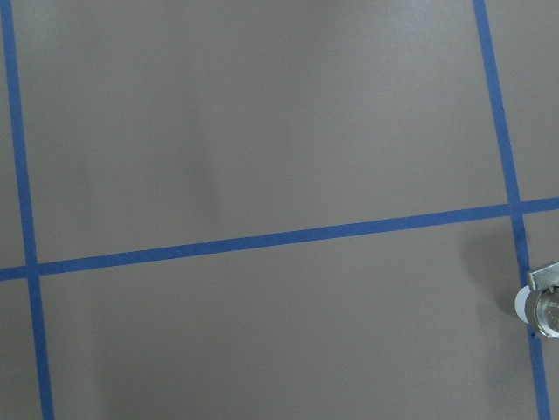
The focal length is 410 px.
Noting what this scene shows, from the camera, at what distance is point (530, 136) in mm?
333

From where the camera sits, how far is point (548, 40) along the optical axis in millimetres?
335

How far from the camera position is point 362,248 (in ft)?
1.09

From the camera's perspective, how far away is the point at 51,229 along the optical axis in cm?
33.7

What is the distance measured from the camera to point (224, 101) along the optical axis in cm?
33.8

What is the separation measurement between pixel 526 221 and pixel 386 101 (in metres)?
0.15

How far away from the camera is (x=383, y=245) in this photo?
332 mm

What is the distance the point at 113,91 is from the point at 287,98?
0.15 meters

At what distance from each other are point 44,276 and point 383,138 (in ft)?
1.00

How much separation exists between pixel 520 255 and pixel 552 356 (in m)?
0.09

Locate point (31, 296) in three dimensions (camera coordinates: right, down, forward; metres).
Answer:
(-0.205, 0.070, 0.335)

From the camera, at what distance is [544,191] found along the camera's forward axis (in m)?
0.33

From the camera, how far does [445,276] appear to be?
0.33m

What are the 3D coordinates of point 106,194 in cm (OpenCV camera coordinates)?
(-14.4, -1.4, 33.7)

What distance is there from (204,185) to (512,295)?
26.7cm

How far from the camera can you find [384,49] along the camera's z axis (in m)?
0.34

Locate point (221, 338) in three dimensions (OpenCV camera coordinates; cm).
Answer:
(-4.8, 10.3, 33.2)

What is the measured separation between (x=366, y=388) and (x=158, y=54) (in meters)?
0.32
